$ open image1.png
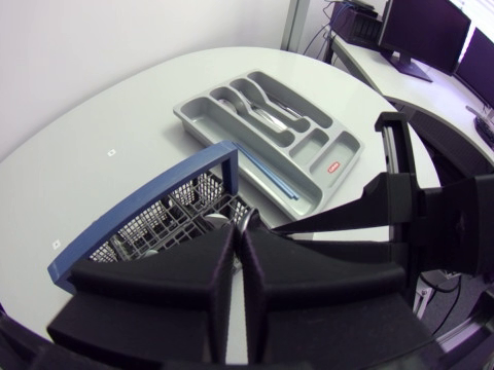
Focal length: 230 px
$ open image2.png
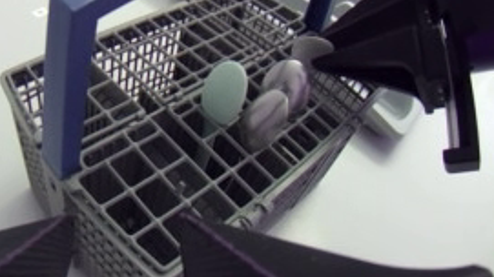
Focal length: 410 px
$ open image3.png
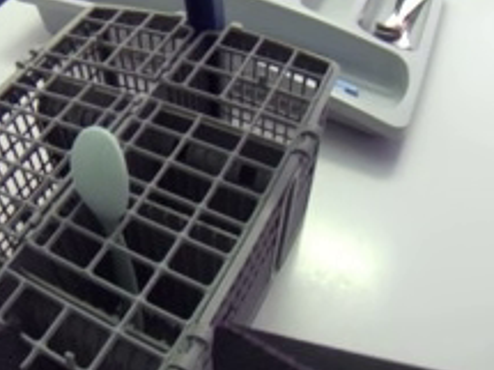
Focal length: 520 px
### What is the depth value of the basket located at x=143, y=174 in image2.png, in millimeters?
196 millimeters.

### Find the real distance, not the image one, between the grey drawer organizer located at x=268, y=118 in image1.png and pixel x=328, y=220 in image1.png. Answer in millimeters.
458 millimeters.

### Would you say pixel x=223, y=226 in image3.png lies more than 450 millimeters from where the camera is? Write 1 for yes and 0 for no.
0

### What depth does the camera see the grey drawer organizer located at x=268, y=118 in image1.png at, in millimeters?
548 millimeters.

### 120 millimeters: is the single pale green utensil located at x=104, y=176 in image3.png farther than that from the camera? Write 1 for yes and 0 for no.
1

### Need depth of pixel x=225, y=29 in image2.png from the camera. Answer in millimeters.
282 millimeters.

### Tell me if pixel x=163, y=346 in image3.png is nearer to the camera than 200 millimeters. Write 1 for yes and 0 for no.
1

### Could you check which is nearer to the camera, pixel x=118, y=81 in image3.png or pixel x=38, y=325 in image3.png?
Pixel x=38, y=325 in image3.png.

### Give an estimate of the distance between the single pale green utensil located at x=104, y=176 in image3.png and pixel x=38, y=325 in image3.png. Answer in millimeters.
56 millimeters.

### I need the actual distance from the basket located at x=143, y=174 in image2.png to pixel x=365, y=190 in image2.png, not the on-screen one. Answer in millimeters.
254 millimeters.

